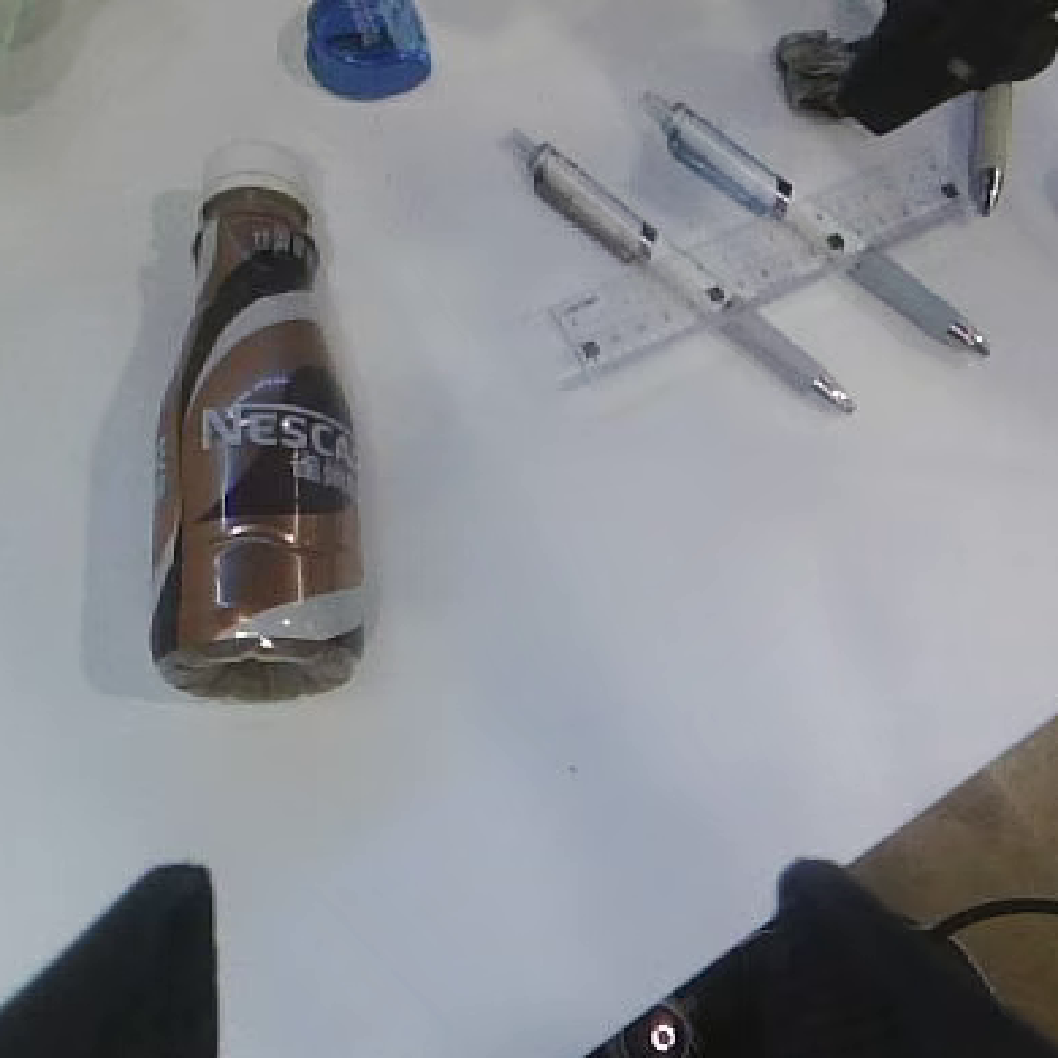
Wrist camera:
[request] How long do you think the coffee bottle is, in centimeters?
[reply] 16.7cm
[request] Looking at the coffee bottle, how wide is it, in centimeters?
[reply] 5.3cm
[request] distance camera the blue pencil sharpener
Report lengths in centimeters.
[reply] 44.7cm
